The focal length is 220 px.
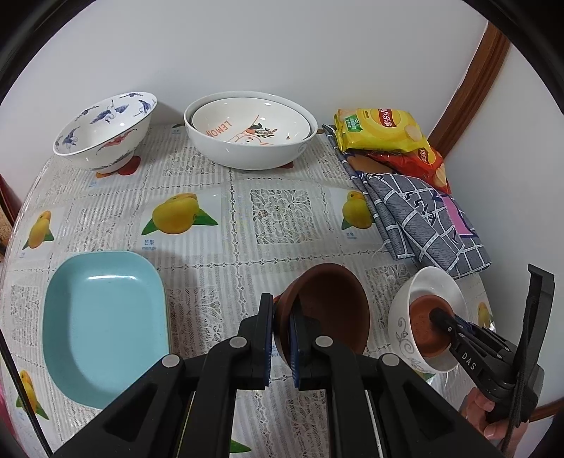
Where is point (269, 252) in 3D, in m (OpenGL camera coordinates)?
(-0.010, -0.007, -0.236)

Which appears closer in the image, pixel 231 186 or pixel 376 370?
pixel 376 370

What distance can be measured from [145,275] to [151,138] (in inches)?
10.85

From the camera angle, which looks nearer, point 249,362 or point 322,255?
point 249,362

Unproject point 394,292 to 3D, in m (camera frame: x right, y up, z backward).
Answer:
(0.147, -0.060, -0.243)

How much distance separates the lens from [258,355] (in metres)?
0.073

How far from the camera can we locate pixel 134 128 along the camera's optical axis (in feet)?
0.654

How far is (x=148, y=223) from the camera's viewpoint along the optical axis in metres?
0.214

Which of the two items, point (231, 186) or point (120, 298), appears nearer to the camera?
point (120, 298)

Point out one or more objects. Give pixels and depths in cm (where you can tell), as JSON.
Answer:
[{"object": "terracotta bowl", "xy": [423, 330], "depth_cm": 18.9}, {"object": "big white bowl", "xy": [246, 151], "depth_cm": 23.1}, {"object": "blue-and-white crane bowl", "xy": [106, 134]}, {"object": "dark brown bowl", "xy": [331, 305], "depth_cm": 13.6}, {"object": "light blue rectangular dish", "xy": [106, 317], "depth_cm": 14.9}, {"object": "lemon-print bowl", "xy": [250, 121], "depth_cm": 33.7}]

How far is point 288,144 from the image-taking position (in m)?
0.236

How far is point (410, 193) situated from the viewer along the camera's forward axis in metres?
0.295

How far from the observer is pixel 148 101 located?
24.3cm

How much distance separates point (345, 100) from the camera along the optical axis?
36.7 centimetres

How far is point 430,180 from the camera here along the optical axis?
1.140 feet

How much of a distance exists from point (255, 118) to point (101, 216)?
29.4 cm

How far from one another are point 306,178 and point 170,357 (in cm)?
29.3

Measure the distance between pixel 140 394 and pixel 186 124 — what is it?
277 mm
